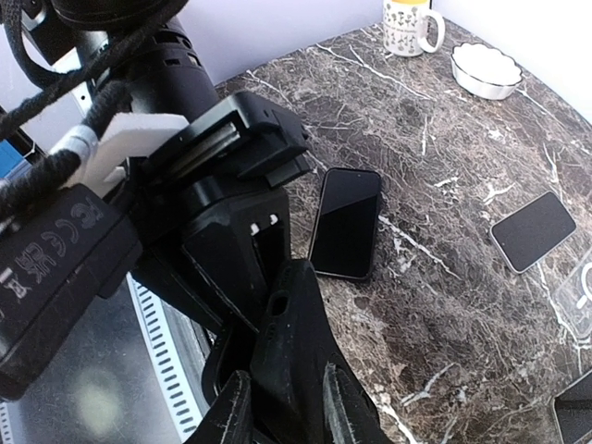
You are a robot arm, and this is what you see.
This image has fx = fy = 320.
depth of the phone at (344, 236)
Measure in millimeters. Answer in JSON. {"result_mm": 370}
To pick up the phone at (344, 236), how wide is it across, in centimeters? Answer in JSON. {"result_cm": 7.3}
